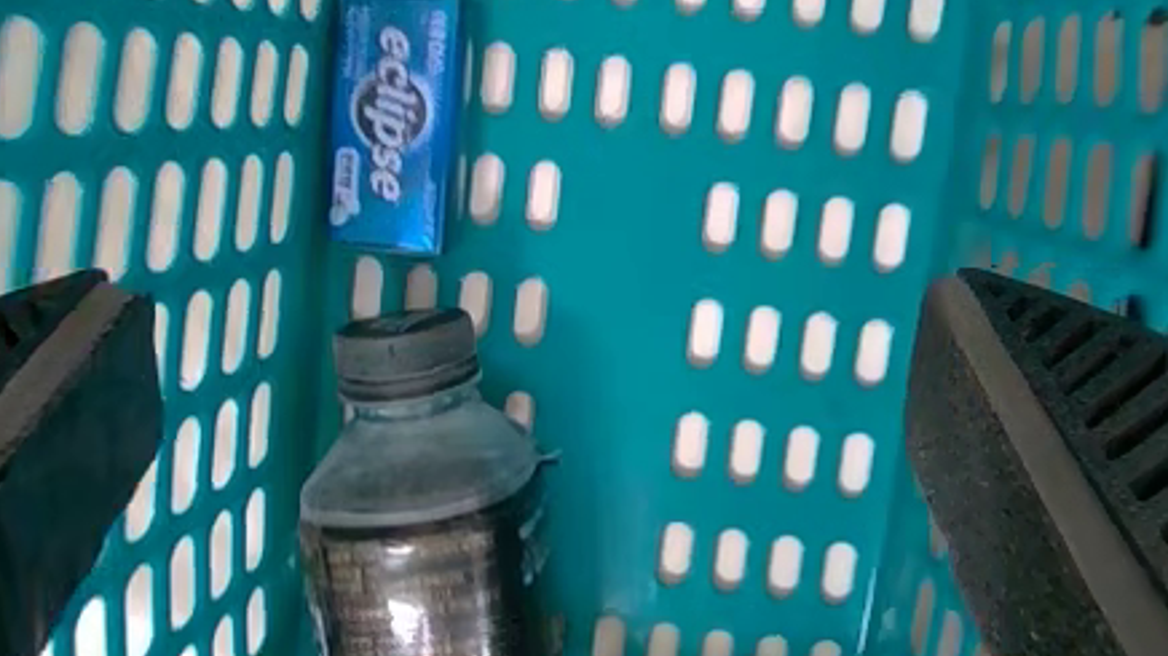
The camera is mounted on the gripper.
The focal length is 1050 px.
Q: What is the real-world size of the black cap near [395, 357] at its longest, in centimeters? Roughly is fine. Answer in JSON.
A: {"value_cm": 4}
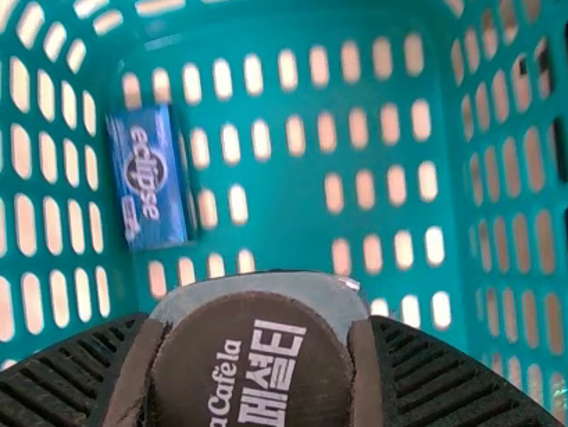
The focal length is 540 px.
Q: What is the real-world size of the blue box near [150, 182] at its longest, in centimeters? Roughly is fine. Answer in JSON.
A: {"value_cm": 8}
